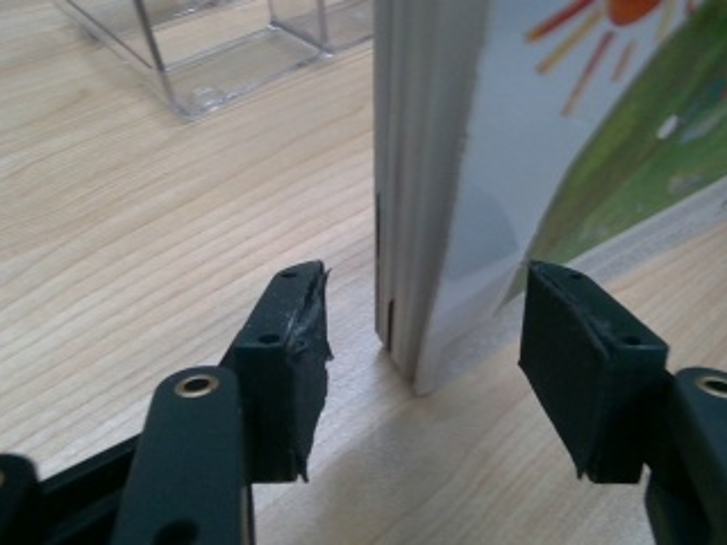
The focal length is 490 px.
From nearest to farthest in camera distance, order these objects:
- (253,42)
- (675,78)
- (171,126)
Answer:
1. (675,78)
2. (171,126)
3. (253,42)

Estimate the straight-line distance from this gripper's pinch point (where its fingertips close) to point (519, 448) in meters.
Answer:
0.05

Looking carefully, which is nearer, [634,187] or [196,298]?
[634,187]

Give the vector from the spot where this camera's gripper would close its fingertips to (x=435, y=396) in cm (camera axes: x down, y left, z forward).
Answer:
(2.6, -0.6, 1.8)

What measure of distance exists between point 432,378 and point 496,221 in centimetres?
5.0

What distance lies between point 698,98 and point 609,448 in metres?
0.08

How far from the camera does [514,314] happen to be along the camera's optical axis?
5.15 inches

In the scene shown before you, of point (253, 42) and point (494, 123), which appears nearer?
point (494, 123)

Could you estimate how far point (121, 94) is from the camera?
234mm

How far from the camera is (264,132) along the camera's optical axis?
0.694 feet

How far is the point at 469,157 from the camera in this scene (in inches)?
3.19

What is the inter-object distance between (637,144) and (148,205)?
0.522 ft

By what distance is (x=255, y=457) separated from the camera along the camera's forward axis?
0.07m

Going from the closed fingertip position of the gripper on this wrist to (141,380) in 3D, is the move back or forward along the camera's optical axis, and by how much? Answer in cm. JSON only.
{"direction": "forward", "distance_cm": 2.4}

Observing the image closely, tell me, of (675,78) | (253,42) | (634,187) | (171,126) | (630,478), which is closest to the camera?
(630,478)

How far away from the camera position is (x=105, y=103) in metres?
0.23

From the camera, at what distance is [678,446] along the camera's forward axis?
0.06 meters

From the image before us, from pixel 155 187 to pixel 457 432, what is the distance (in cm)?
14.2

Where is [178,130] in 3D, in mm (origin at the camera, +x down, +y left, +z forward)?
(-61, 79, 213)

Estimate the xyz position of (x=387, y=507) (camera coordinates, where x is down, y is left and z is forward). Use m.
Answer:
(0.055, -0.006, 0.114)

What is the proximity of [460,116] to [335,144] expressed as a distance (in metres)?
0.14

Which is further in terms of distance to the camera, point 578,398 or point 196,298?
point 196,298

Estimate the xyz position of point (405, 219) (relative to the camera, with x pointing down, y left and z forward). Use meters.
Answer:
(-0.010, -0.008, 0.095)

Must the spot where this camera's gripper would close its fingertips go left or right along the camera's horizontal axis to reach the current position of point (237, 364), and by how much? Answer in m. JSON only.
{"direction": "left", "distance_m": 0.031}

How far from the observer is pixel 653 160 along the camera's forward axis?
0.12m

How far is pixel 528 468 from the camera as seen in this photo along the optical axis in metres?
0.12
